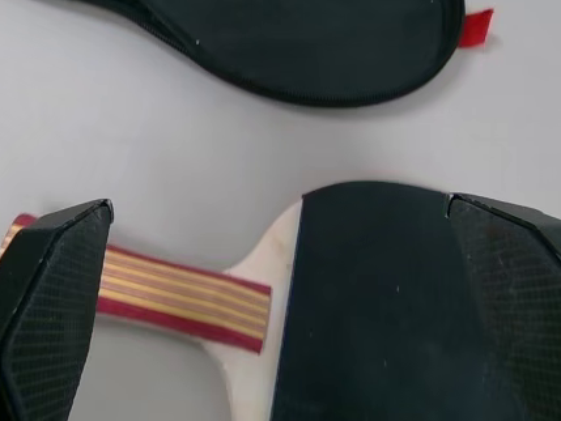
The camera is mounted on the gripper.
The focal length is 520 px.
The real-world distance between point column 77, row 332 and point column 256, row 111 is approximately 163 millimeters.
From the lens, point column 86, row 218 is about 87 millimeters away.
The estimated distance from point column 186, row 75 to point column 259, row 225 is 81 millimeters.
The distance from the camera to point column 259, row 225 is 203 millimeters.
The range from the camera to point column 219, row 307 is 164 millimeters.
